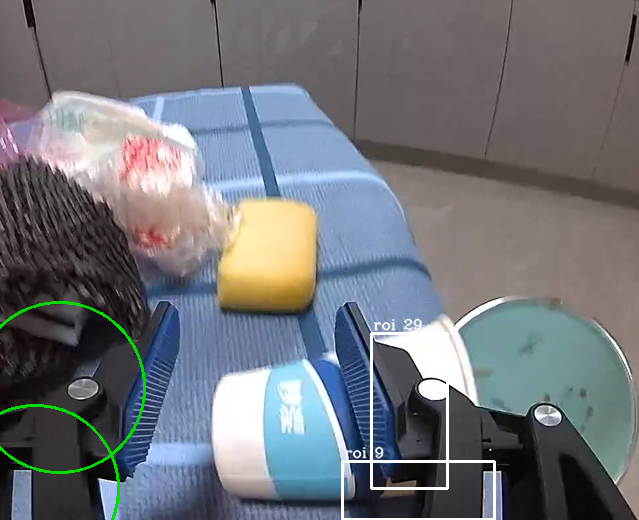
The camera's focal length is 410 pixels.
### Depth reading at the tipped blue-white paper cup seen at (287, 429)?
4.8 inches

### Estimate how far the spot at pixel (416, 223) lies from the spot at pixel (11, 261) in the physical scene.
40.2 inches

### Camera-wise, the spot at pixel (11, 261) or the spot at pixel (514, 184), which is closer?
The spot at pixel (11, 261)

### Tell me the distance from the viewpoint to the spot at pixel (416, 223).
42.1 inches

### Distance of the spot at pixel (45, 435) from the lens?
2.3 inches

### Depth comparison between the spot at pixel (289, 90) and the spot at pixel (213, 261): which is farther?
The spot at pixel (289, 90)

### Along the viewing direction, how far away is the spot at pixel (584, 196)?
45.9 inches

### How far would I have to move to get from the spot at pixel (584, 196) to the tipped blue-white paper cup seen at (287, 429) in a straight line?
55.7 inches

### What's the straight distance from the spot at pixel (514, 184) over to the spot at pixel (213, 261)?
48.0 inches

